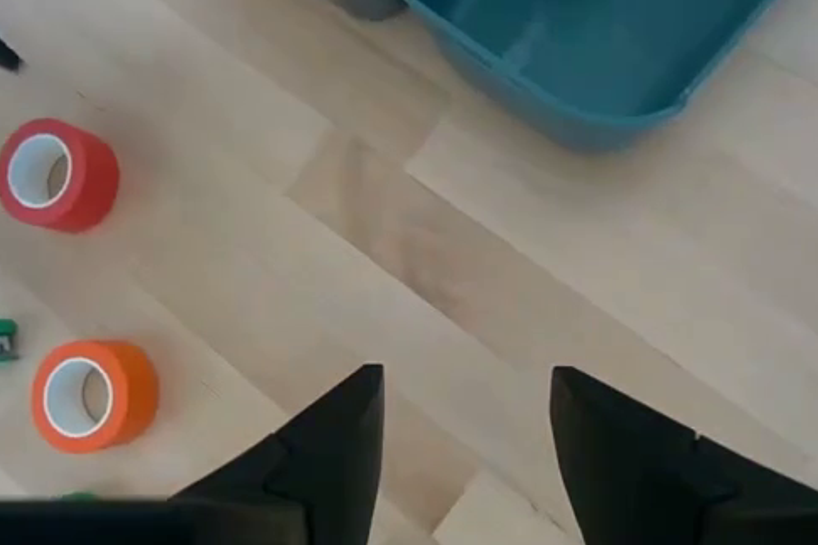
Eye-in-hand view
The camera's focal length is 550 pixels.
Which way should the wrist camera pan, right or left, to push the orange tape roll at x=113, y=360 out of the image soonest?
Right.
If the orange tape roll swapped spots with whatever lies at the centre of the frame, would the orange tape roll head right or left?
Right.
